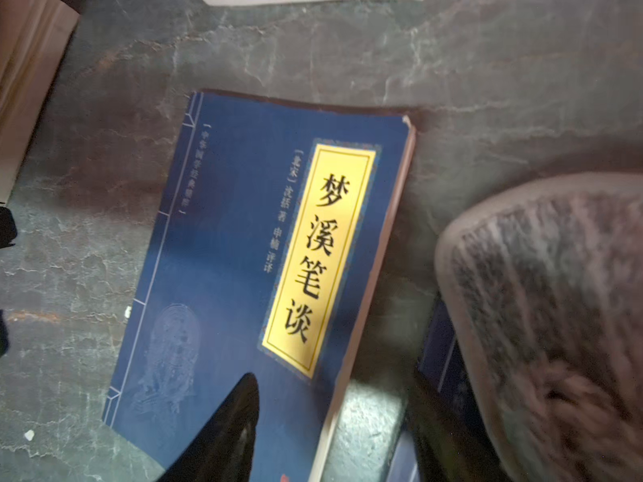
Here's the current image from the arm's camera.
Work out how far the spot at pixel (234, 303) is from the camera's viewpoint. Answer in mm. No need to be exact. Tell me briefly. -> Around 145 mm.
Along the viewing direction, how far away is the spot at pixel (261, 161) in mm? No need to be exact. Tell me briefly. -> 144 mm from the camera.
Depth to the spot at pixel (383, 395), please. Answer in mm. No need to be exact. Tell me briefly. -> The depth is 128 mm.
